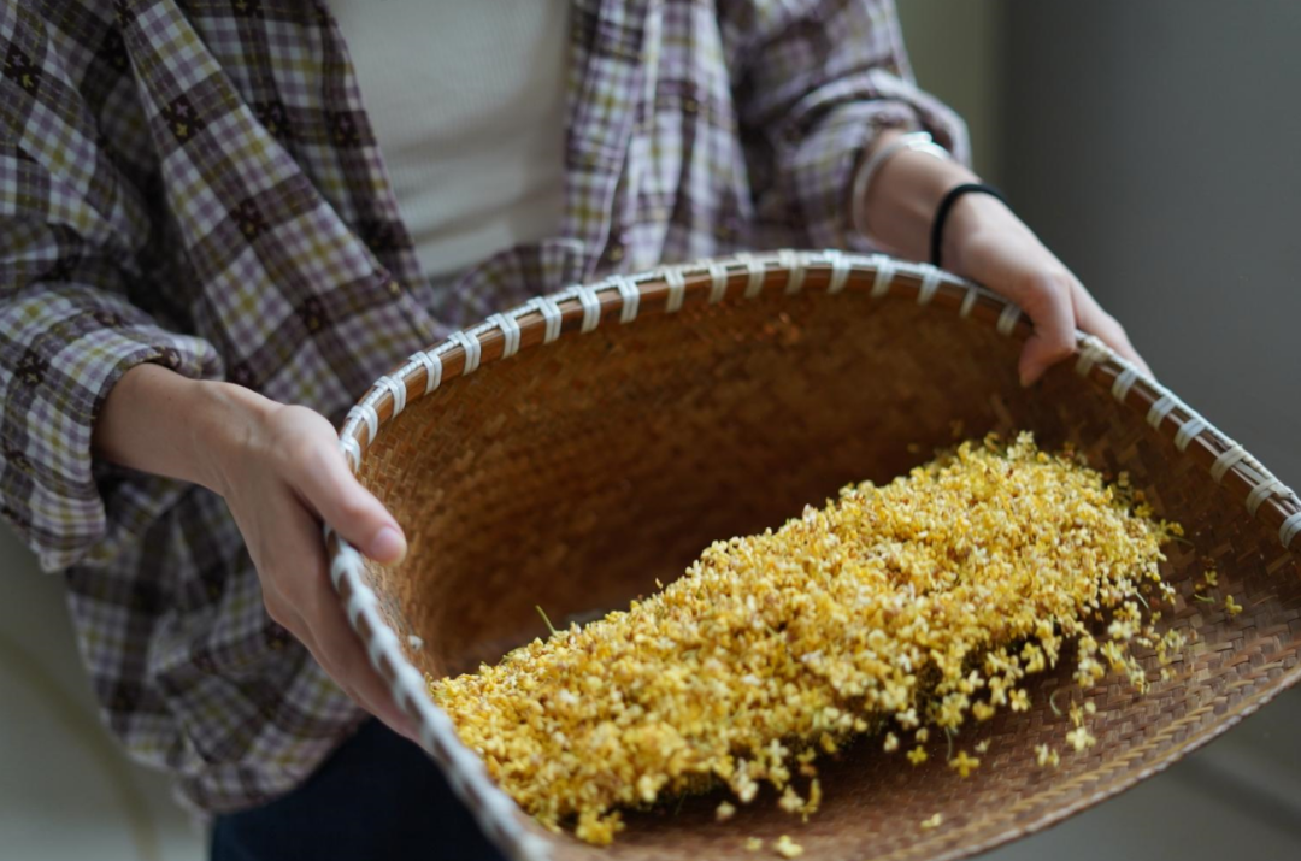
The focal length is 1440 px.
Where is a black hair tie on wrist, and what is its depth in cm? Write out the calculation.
Location: (948, 206)
Edge pixels: (930, 263), (979, 182)
Size in the image = sqrt((979 - 930)^2 + (263 - 182)^2) = 95 px
Actual size ≈ 4.6 cm
Depth = focal length * actual size / size in the image = 1440 * 4.6 / 95 = 69.7 cm
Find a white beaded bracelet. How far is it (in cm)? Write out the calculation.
Location: (879, 160)
Edge pixels: (852, 207), (928, 133)
Size in the image = sqrt((928 - 852)^2 + (207 - 133)^2) = 106 px
Actual size ≈ 5.5 cm
Depth = focal length * actual size / size in the image = 1440 * 5.5 / 106 = 74.7 cm
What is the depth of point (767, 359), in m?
0.685
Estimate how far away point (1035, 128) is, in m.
0.990
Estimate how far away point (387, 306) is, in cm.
66.7
